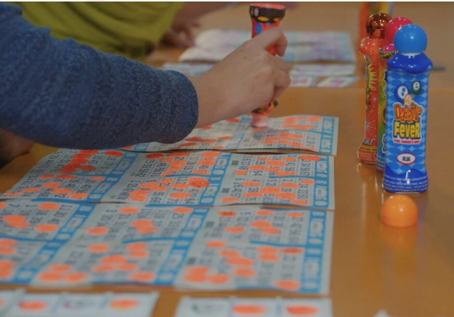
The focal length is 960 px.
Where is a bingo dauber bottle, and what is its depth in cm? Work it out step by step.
Position in the image: (406, 112)
Edges: (403, 191), (410, 24)
Apparent span = √((410 − 403)² + (191 − 24)²) = 167 px
Real span ≈ 14.1 cm
Distance = focal length × real span / apparent span = 960 × 14.1 / 167 = 81.1 cm
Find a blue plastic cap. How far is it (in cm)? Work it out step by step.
Position in the image: (410, 39)
Edges: (394, 40), (427, 38)
Apparent span = √((427 − 394)² + (40 − 38)²) = 33 px
Real span ≈ 2.7 cm
Distance = focal length × real span / apparent span = 960 × 2.7 / 33 = 78.5 cm
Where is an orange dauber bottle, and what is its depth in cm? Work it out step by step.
Position in the image: (372, 83)
Edges: (367, 162), (377, 13)
Apparent span = √((377 − 367)² + (162 − 13)²) = 149 px
Real span ≈ 13.9 cm
Distance = focal length × real span / apparent span = 960 × 13.9 / 149 = 89.6 cm
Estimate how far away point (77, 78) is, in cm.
80.8
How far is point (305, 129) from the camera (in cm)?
102.2
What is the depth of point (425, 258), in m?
0.73
